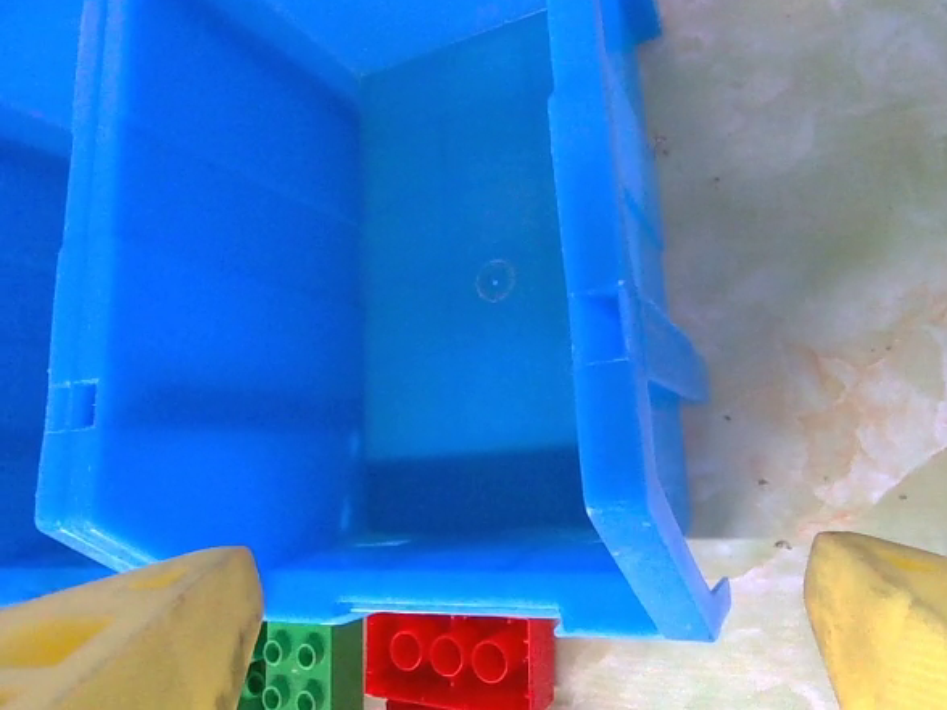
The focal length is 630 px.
Input: Which lateral side of the green lego at (313,662), as seen in the photo, are the fingertips on?
Output: right
Input: On which side of the gripper does the red lego at (448,662) appear in the picture, right or left?
Output: left
